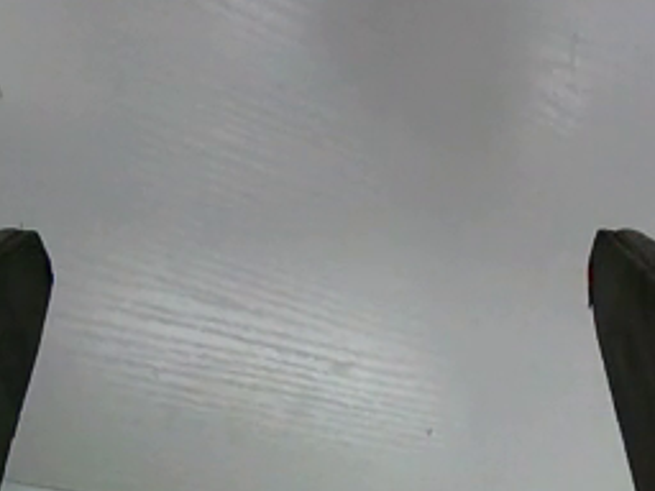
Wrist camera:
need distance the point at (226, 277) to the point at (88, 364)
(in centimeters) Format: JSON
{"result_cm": 4.8}

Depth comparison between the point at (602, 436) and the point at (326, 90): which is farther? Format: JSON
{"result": "point at (602, 436)"}

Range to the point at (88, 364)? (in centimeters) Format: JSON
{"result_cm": 30.2}

